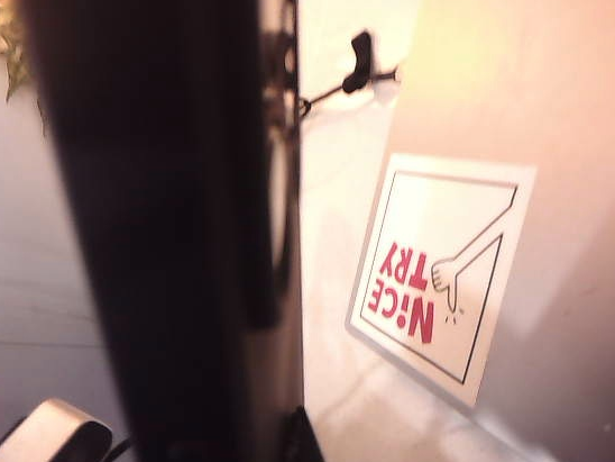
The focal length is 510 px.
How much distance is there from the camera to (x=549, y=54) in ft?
0.585

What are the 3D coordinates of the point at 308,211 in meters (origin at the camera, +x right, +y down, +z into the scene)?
(0.000, -0.014, 0.371)

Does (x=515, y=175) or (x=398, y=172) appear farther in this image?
(x=398, y=172)

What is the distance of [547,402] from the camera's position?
0.514 ft

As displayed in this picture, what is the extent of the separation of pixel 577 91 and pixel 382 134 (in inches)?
5.80

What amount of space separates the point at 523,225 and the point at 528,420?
0.209 ft

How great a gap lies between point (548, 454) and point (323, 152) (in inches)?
10.06

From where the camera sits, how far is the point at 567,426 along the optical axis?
149mm

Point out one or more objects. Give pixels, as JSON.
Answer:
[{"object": "phone", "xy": [170, 246]}]

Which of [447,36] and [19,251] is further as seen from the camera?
[19,251]

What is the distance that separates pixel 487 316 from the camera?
0.600ft

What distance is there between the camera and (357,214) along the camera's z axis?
313 mm

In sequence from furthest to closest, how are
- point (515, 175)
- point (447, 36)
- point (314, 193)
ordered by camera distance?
point (314, 193) → point (447, 36) → point (515, 175)

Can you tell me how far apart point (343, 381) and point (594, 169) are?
0.183m

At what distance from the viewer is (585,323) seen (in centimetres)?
15.0

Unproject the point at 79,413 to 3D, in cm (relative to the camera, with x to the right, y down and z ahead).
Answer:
(-8.0, 6.4, 18.1)

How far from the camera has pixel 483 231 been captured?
191 mm

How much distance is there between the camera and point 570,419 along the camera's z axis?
0.488 feet
